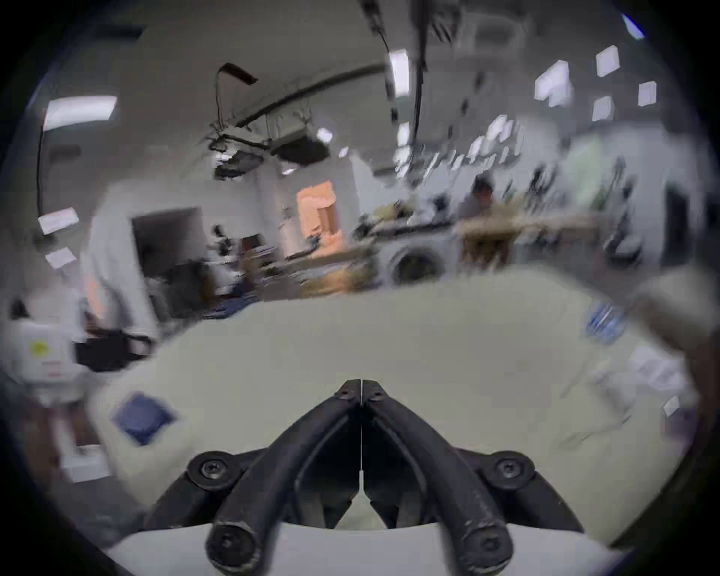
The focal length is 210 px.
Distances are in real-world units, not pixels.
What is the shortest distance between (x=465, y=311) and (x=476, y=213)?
5.747 feet

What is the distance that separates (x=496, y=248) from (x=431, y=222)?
982 millimetres

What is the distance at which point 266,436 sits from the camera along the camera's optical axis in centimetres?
33.0

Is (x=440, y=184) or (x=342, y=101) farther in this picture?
(x=440, y=184)

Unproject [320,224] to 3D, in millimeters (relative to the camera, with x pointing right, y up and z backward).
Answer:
(-1246, 1995, -6465)

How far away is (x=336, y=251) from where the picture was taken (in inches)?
63.95

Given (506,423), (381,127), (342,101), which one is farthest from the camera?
(381,127)

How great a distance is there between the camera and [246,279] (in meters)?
3.704

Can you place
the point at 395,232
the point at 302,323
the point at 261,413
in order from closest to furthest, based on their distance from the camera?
the point at 261,413
the point at 302,323
the point at 395,232

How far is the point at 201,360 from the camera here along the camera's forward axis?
62.7 cm

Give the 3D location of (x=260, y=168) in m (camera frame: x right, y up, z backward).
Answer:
(-3.026, 3.609, -5.363)

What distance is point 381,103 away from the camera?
18.566 feet

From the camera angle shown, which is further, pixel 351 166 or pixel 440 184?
pixel 440 184

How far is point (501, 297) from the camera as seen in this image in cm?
70.4

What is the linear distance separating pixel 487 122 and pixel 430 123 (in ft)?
7.278

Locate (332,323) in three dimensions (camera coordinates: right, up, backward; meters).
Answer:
(-0.104, -0.136, -0.807)

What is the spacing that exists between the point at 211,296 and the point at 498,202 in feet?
17.954

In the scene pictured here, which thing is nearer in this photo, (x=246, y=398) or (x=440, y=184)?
(x=246, y=398)

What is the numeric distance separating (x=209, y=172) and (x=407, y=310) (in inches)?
265.14

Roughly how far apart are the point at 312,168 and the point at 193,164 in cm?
380.6

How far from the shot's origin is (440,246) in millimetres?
1409

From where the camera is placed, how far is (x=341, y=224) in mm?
6345

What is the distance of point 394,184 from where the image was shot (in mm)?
7159
